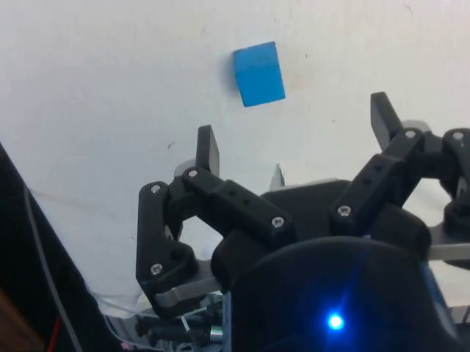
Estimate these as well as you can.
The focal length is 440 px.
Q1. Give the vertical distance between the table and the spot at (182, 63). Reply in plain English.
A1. It's 0cm up.

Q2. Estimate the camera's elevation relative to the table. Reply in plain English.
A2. The camera is at 49cm.

